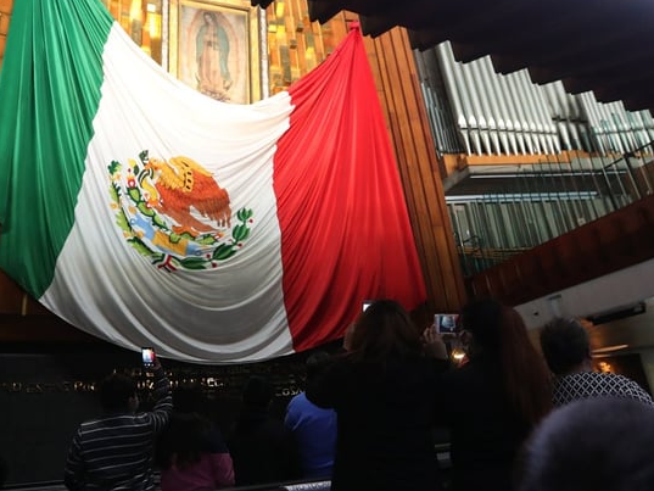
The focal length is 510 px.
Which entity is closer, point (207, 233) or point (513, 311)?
point (513, 311)

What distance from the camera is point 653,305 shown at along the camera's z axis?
462cm

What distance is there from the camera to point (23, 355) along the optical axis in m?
3.29

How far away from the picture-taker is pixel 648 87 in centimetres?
217

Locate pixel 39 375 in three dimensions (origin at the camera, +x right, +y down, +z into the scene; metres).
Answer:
(-1.95, 0.88, 3.29)

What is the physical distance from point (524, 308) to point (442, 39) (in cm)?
392

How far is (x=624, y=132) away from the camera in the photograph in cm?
747

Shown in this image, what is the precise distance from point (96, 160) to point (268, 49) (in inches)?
102

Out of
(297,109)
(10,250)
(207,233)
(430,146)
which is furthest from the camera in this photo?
(430,146)

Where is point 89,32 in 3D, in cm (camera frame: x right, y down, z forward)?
(-172, -154, 359)

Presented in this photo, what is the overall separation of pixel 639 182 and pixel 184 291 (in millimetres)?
4096

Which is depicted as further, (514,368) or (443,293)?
(443,293)

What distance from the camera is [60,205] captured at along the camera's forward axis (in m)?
3.18

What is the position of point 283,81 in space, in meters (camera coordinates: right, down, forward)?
(-0.47, -1.70, 5.25)

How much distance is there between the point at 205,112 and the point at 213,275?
1347 millimetres

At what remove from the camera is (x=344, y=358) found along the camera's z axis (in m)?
1.46

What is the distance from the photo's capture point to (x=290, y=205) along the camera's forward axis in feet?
13.7

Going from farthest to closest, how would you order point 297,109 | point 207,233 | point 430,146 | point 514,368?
point 430,146 → point 297,109 → point 207,233 → point 514,368

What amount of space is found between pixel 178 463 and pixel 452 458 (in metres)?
1.21

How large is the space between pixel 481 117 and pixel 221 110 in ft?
17.5

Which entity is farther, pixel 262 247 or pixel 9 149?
pixel 262 247

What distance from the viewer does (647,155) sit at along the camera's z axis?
6.10 meters

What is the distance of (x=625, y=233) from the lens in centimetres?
425
